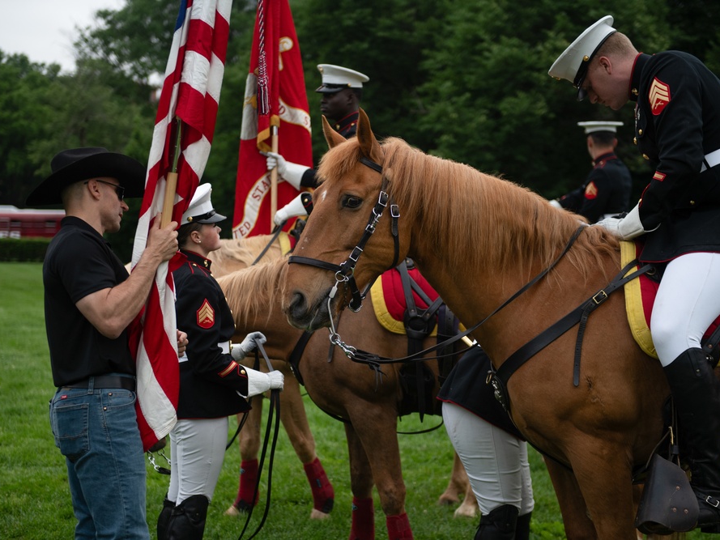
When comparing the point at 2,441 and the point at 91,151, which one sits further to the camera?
the point at 2,441

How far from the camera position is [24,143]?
56.2 m

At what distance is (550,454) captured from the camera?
12.2ft

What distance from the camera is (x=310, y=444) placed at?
22.1 ft

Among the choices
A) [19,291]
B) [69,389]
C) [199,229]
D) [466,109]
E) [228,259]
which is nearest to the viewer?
[69,389]

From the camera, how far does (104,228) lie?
361 centimetres

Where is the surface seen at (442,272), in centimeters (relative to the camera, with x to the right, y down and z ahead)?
(41, 1, 377)

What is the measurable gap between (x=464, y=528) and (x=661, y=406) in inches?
125

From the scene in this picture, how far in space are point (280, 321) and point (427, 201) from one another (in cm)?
239

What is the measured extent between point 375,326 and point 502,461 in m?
1.41

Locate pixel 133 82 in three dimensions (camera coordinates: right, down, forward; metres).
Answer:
(-15.77, -13.07, 53.68)

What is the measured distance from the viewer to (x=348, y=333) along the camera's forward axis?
5.18 meters

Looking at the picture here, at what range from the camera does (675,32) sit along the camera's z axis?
54.0ft

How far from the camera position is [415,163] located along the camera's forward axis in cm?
366

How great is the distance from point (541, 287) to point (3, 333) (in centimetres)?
1409

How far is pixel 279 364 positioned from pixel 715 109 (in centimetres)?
441

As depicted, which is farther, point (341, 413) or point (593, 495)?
point (341, 413)

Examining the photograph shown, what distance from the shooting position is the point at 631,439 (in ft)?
11.4

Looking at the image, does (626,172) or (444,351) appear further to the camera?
(626,172)

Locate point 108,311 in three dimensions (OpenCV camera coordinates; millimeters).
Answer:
(-1042, 171, 3203)

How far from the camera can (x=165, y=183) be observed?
3.62 meters

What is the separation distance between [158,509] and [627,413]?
4.55m

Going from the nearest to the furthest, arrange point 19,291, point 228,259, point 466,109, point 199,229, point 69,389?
point 69,389
point 199,229
point 228,259
point 466,109
point 19,291
